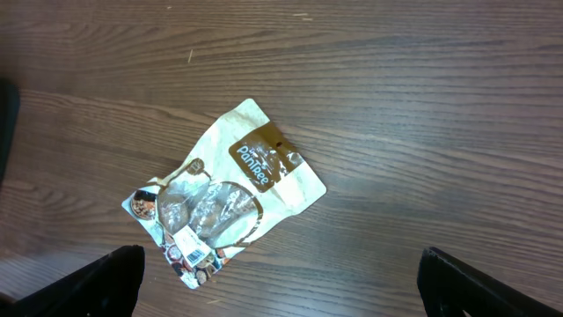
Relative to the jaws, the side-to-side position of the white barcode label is eleven centimetres left.
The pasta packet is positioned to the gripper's left.
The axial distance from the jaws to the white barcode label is twenty-one centimetres.
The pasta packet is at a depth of thirty-five centimetres.
